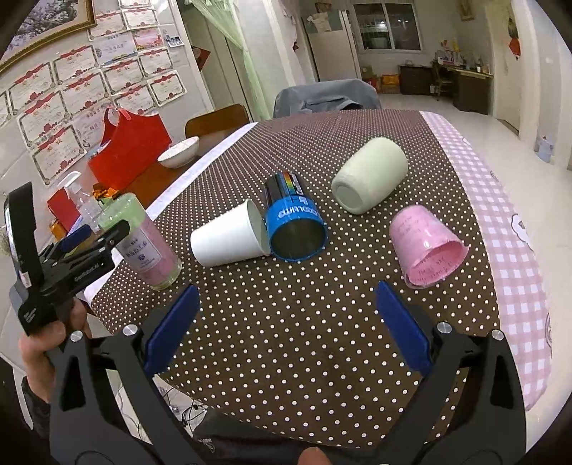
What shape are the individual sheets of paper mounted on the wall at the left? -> The sheets of paper are rectangular.
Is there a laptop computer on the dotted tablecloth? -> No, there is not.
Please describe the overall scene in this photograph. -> A table covered with a dark, white-dotted cloth stands in a bright indoor room, with several cups of different colours lying on it. Black gripper jaws with blue inner pads appear at the bottom, while another gripper at the left is positioned by a green and pink cup. Chairs, a red bag and sheets of paper mounted on the wall are visible around the table.
Distance of the blue cup @ (297, 221) from the lens? -> Roughly 23.2 cm
